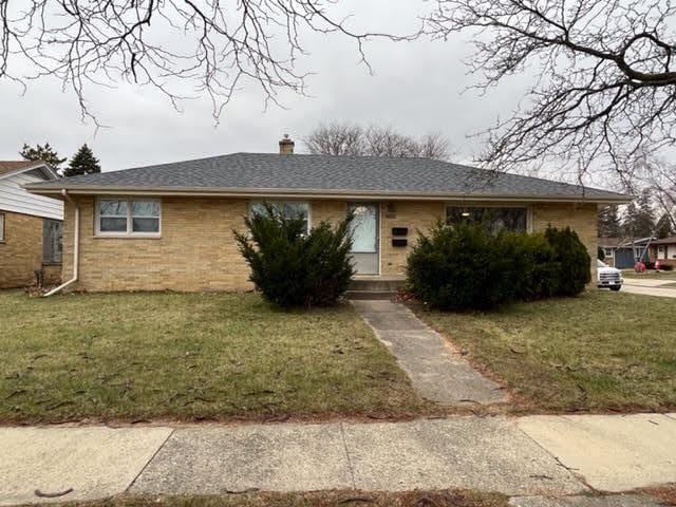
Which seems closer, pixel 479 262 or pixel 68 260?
pixel 479 262

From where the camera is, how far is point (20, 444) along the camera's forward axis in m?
3.30

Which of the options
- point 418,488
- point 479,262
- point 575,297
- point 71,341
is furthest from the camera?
point 575,297

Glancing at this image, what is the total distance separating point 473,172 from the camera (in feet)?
34.9

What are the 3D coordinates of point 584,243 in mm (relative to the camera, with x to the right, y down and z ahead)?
(6941, -282, 12820)

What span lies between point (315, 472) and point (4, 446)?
2.27m

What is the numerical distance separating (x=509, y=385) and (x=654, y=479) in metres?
1.85

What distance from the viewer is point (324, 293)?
926 centimetres

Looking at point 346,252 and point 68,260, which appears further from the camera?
point 68,260

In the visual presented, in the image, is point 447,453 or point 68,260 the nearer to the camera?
point 447,453

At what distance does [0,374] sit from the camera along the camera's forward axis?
4.77m

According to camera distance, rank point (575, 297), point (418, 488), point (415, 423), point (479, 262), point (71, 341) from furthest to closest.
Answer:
point (575, 297)
point (479, 262)
point (71, 341)
point (415, 423)
point (418, 488)

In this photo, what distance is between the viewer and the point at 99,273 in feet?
38.9

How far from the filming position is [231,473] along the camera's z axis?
288 cm

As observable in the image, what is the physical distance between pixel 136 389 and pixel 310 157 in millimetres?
12688

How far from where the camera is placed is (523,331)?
24.2 feet

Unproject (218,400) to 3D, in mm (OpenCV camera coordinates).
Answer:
(-1077, 1324, 4094)

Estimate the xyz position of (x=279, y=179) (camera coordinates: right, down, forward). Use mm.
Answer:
(-1648, -2093, 12805)

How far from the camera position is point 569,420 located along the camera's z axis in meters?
3.82

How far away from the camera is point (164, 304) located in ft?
31.3

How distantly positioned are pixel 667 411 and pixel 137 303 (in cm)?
907

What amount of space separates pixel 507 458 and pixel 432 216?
32.5ft

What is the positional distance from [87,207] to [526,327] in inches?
426
